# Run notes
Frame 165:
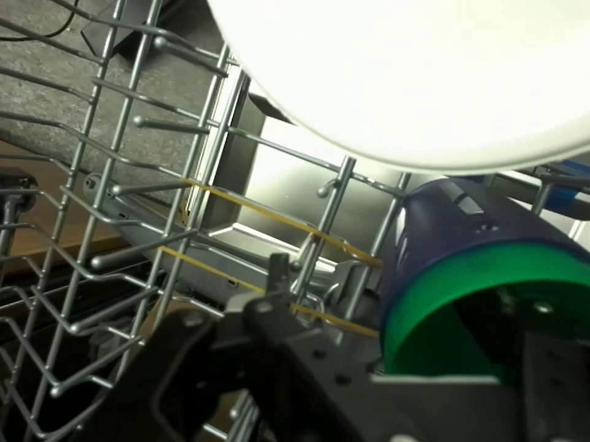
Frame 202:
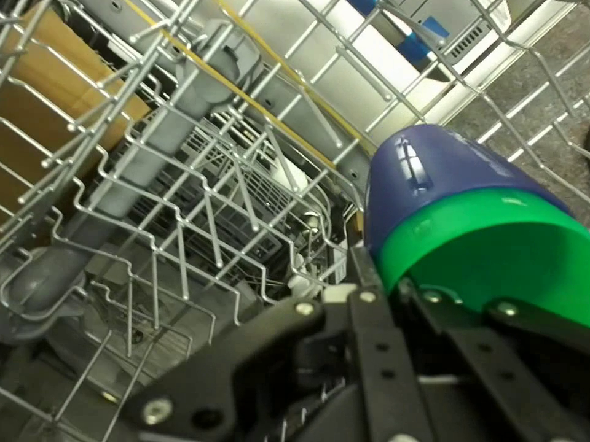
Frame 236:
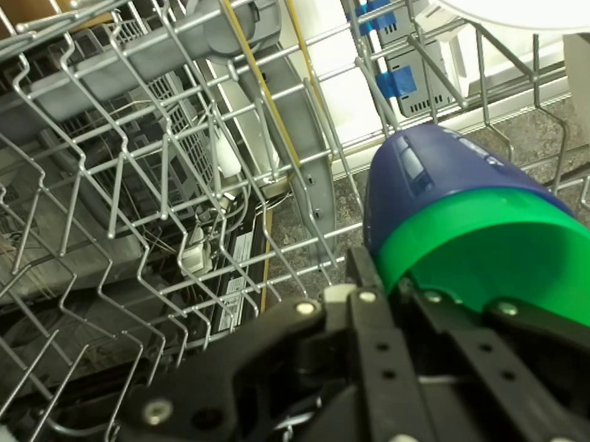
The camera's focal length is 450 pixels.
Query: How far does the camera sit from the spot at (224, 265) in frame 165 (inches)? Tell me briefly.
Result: Approximately 10.7 in.
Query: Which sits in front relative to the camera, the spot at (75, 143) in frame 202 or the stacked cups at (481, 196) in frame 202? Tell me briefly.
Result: The nearer one is the stacked cups at (481, 196) in frame 202.
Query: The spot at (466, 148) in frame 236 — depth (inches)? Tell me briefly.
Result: Somewhere near 6.8 in.
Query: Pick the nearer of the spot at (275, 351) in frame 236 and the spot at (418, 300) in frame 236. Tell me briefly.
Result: The closer one is the spot at (275, 351) in frame 236.
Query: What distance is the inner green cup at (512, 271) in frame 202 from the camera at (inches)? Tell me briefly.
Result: That's 7.1 in.
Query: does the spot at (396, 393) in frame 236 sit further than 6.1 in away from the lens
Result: No.
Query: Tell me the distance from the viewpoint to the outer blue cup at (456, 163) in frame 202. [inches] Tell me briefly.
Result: The camera is 6.4 in from the outer blue cup at (456, 163) in frame 202.
